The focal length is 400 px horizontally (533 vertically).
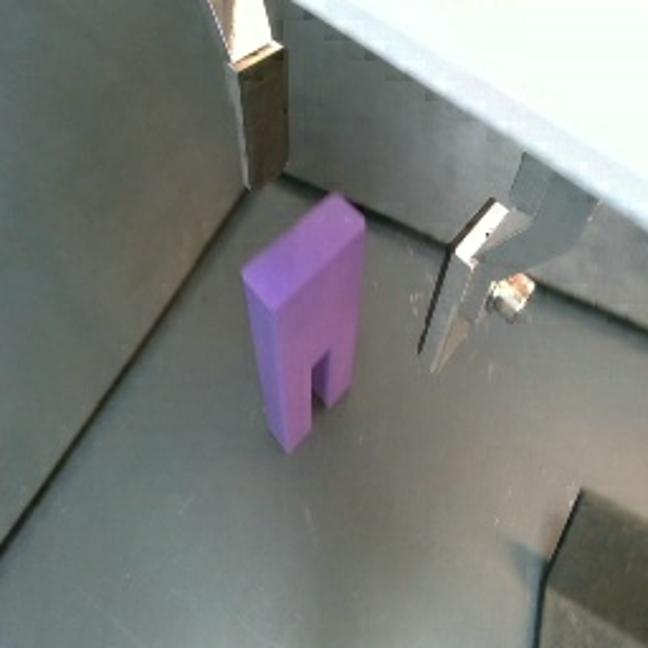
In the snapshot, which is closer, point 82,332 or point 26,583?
point 26,583

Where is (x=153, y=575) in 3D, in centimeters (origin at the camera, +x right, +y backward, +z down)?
(-8.3, -19.9, 9.5)

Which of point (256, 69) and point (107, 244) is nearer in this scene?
point (256, 69)

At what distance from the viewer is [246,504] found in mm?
215

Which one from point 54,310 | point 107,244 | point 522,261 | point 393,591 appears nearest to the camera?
point 522,261

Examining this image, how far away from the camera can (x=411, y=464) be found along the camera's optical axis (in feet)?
0.739

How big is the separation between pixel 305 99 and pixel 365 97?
0.050 meters

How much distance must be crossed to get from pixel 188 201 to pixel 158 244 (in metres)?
0.035

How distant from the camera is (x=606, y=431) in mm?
234

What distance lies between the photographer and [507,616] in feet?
0.626

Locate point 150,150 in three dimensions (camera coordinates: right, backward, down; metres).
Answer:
(-0.112, -0.265, -0.089)

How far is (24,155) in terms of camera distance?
21.6cm

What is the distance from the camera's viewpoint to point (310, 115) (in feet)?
1.039

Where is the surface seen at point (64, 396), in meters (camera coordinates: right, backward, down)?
(-0.142, -0.221, 0.029)

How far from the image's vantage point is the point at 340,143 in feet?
1.018

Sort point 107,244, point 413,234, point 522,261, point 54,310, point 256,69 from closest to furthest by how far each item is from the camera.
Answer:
point 522,261
point 256,69
point 54,310
point 107,244
point 413,234

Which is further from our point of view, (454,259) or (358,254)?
(358,254)

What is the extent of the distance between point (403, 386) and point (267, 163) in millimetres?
132

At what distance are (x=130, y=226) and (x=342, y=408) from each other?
0.161 m

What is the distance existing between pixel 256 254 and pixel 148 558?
166 millimetres

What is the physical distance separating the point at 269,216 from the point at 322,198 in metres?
0.045

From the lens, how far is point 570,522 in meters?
0.183

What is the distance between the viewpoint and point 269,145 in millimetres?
177
